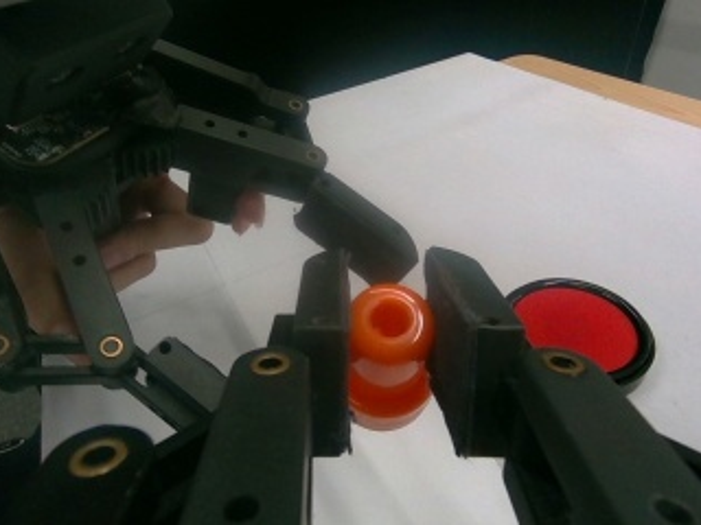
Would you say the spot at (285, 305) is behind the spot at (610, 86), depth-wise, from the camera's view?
No.

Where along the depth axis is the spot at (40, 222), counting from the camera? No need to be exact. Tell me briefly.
Depth: 12 cm.

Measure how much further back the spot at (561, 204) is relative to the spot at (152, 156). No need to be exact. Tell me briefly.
By about 19 cm.

